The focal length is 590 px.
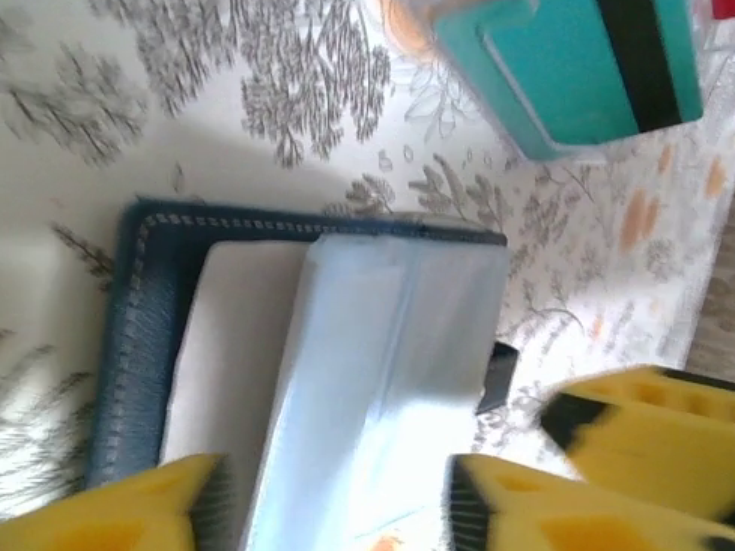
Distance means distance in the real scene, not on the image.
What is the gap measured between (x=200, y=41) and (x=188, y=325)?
0.055 m

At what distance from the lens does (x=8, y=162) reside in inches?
3.37

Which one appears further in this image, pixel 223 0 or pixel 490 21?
pixel 490 21

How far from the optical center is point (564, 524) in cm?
7.1

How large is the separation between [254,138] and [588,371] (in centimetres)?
31.2

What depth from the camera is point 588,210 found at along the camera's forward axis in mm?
297

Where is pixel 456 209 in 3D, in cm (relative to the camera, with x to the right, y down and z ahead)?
(2.9, -2.2, 19.4)

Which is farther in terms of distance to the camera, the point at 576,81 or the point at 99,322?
the point at 576,81

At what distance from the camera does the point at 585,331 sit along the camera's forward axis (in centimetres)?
34.5

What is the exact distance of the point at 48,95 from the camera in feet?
0.288

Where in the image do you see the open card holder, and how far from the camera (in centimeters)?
(137, 343), 10.8 centimeters

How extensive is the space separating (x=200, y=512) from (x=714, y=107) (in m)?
0.504

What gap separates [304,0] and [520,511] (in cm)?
10.6

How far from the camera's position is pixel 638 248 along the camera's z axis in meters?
0.388

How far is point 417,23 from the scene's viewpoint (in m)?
0.154

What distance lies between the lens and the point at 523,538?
0.065 meters

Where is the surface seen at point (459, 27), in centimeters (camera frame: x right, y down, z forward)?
(2.4, -6.5, 15.3)

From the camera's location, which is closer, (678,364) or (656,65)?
(656,65)
